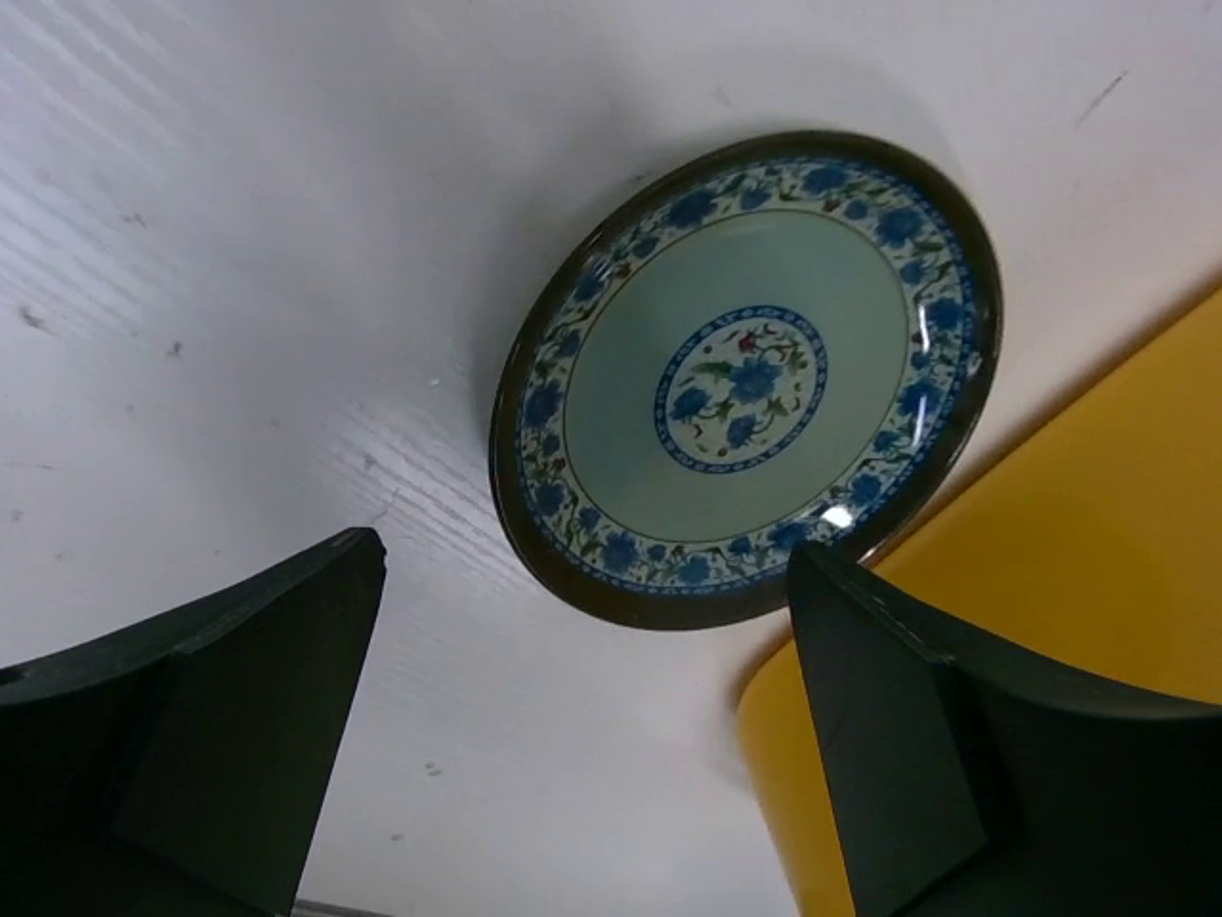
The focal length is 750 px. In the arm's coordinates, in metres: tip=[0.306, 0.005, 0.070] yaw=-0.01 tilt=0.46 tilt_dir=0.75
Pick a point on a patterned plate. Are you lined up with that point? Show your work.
Patterned plate: at (749, 373)
Spot straight below the gripper: (523, 434)
Offset right in the image ≈ 0.067 m
Offset up in the image ≈ 0.003 m
Image right, in the arm's axes = (cos(yaw), sin(yaw)) = (cos(-0.01), sin(-0.01)) = (1.000, -0.010)
Image up, in the arm's axes = (-sin(yaw), cos(yaw)) = (0.010, 1.000)
Move = offset right × image right + offset up × image up = 0.067 × (1.000, -0.010) + 0.003 × (0.010, 1.000) = (0.067, 0.002) m
Goal = tip + move = (0.306, 0.005) + (0.067, 0.002) = (0.373, 0.007) m
Distance to move = √(0.067² + 0.002²) = 0.067 m
Lined up (within 0.02 m)? 0.067 ≥ 0.02, so no
